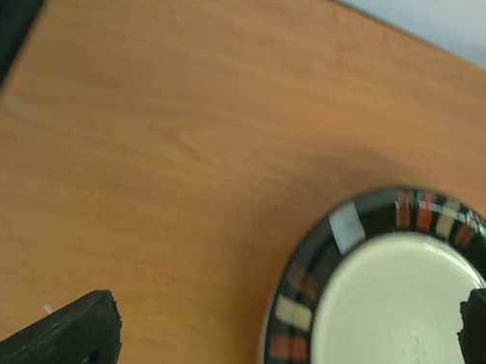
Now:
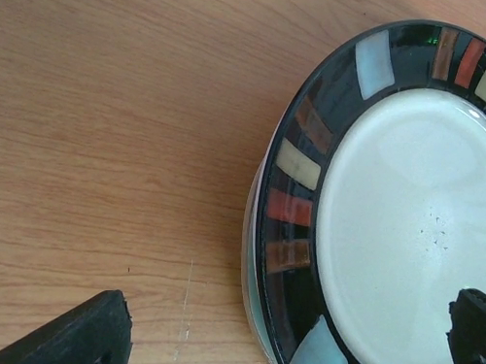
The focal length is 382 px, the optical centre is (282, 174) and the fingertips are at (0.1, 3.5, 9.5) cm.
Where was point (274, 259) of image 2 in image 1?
out of view
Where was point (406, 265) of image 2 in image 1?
out of view
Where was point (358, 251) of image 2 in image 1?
out of view
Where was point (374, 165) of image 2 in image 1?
[356, 301]
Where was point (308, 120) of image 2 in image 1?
[297, 279]
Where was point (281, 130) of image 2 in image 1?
[278, 290]
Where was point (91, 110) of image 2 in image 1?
[147, 277]
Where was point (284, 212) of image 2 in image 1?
[283, 351]
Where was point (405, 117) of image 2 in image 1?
[378, 259]
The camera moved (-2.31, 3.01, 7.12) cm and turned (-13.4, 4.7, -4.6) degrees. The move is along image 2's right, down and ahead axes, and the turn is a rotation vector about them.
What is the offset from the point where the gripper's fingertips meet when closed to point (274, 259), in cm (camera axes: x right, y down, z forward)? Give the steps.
In image 1: out of view, so can't triangulate
Estimated depth ~ 14.6 cm
Right of the camera = (x - centre x) * depth / focal length = (274 - 282) * 14.6 / 382 = -0.3 cm
Down from the camera = (y - centre y) * depth / focal length = (259 - 174) * 14.6 / 382 = 3.2 cm
Offset = (right, down, depth) - fingertips = (-0.3, 3.2, 14.6) - (0.1, 3.5, 9.5) = (-0.4, -0.3, 5.1) cm
Would closing now pinch that exact spot? no
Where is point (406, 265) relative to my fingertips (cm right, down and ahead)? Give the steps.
In image 1: out of view, so can't triangulate
Estimated depth ~ 19.4 cm
Right of the camera = (x - centre x) * depth / focal length = (406 - 282) * 19.4 / 382 = 6.3 cm
Down from the camera = (y - centre y) * depth / focal length = (265 - 174) * 19.4 / 382 = 4.6 cm
Offset = (right, down, depth) - fingertips = (6.3, 4.6, 19.4) - (0.1, 3.5, 9.5) = (6.2, 1.1, 9.9) cm
Would closing now pinch that exact spot? no
